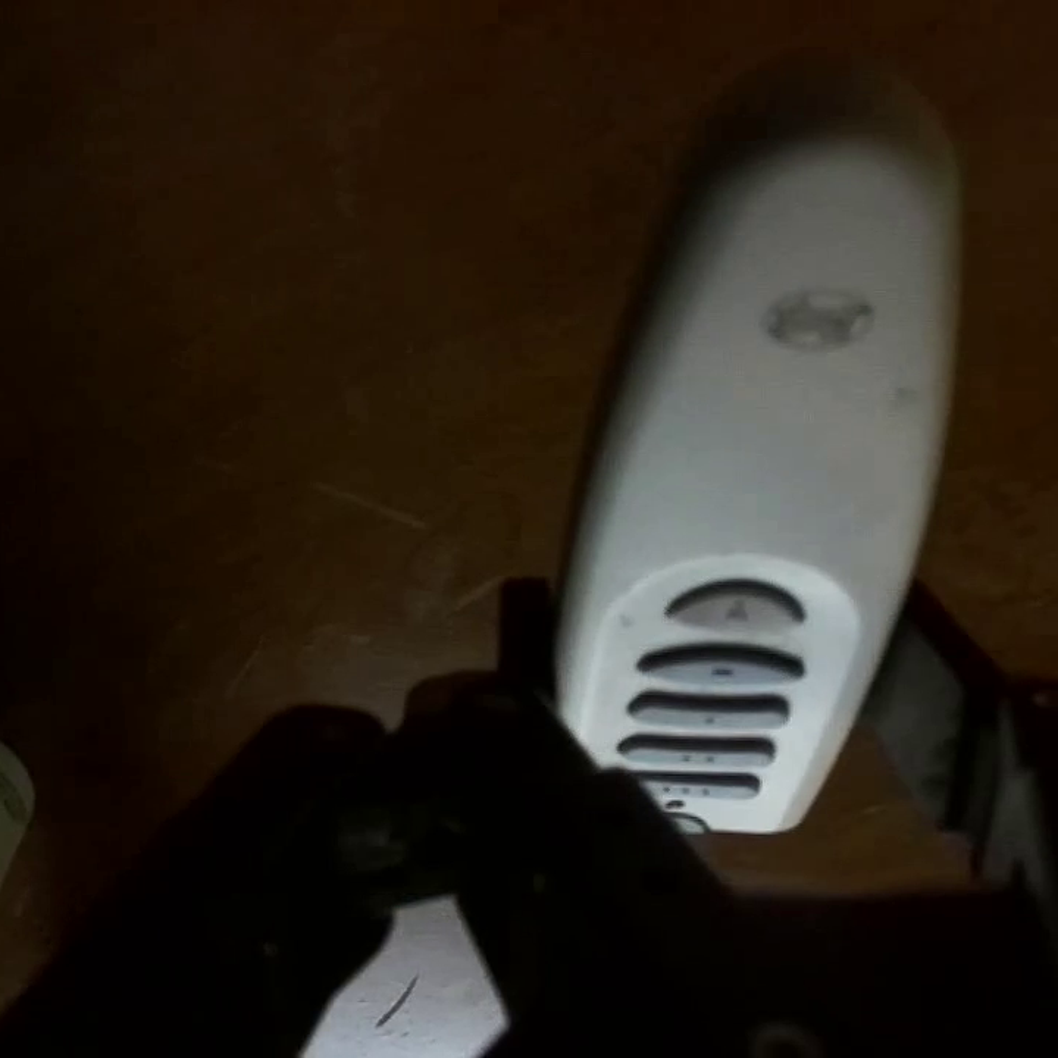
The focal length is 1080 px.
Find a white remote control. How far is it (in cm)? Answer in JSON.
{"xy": [761, 440], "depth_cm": 12.2}
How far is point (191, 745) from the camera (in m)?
0.313
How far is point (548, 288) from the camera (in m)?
0.254
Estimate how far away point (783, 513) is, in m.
0.129
